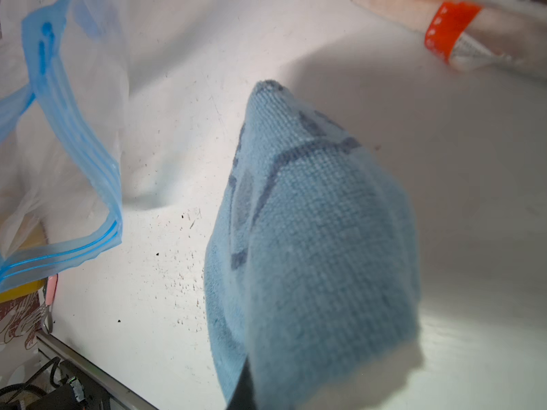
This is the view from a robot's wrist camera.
Is the distance from the camera to the spot at column 358, row 38 smaller than the distance from the camera to the spot at column 539, row 274? Reply YES or NO.

NO

Is the distance from the camera to the spot at column 413, row 56 smaller than the distance from the camera to the spot at column 312, row 51? Reply YES or NO.

YES

Is the distance from the camera to the spot at column 395, row 51 smaller than the distance from the camera to the spot at column 115, row 371? Reply YES or NO.

YES

How far apart, point to point, are the spot at column 437, row 316 and the spot at column 395, row 51? Report lengths in centimetres. Leave out the unit.

12.6

Depth estimate for the spot at column 437, row 316, please. Report lengths in centimetres. Leave out the unit.

11.4

I'd like to know the distance between the spot at column 539, row 274 and the spot at column 358, row 38. Report lengths in centimetres. Leave out the unit.

13.0

